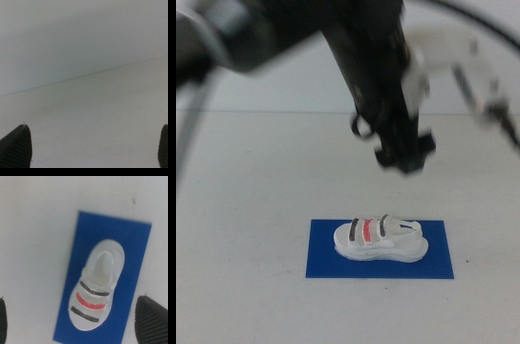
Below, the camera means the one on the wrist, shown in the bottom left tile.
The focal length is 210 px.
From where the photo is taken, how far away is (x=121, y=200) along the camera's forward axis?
0.29 meters

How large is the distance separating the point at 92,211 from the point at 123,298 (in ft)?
0.42

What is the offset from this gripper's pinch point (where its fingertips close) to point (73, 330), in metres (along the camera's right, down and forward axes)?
(-0.009, 0.074, 0.192)

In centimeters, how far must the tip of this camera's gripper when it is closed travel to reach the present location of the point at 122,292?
18.6

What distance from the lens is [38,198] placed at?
0.31 metres

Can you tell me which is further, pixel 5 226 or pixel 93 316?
pixel 5 226

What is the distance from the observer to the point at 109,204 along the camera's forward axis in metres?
0.29

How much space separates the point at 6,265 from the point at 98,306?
16.4 centimetres

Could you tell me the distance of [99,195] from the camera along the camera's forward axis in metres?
0.29

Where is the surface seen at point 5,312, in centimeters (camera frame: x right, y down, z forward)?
(-4.5, 3.0, 11.8)

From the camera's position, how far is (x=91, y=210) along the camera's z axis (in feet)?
0.98

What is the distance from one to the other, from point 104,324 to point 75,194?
0.19 metres

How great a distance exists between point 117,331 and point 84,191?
0.656 ft

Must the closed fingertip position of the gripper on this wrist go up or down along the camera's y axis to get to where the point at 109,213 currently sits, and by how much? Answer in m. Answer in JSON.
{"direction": "up", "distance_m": 0.093}

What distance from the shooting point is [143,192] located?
0.28m

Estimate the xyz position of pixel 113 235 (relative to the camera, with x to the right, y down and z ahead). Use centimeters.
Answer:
(4.0, -3.3, 29.2)

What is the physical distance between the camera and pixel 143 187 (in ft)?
0.94

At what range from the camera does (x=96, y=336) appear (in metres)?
0.30

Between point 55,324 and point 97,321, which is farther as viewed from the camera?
point 55,324

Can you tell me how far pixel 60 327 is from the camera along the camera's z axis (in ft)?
1.04

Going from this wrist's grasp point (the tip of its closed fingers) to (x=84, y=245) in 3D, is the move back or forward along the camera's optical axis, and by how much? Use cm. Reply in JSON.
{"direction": "forward", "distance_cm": 18.3}

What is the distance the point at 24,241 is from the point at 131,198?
16.7 centimetres

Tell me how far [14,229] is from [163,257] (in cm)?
22.0

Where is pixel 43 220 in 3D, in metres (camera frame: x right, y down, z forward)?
(-0.061, -0.060, 0.313)

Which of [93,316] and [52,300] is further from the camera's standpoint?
[52,300]
